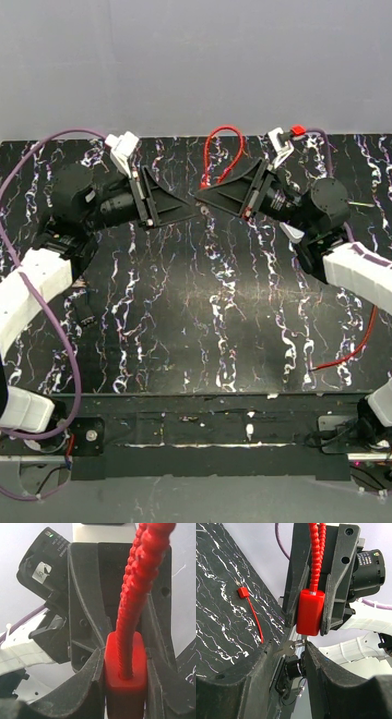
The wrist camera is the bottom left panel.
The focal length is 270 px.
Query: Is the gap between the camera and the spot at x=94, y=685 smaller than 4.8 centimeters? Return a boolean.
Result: false
